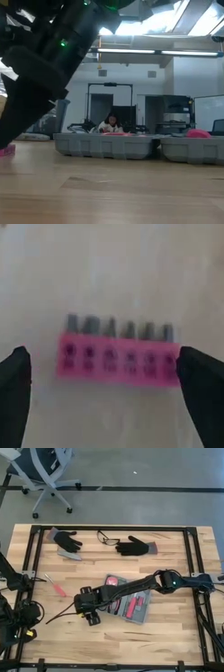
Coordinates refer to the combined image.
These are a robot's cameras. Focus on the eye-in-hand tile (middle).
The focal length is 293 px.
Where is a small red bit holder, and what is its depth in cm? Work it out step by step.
Position in the image: (120, 358)
Opposite edges: (116, 381), (122, 325)
Apparent size = √((122 - 116)² + (381 - 325)²) = 56 px
Actual size ≈ 2.5 cm
Depth = focal length × actual size / apparent size = 293 × 2.5 / 56 = 13.1 cm
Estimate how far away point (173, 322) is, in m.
0.13
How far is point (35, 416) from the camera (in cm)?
12.0
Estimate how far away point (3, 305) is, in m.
0.13
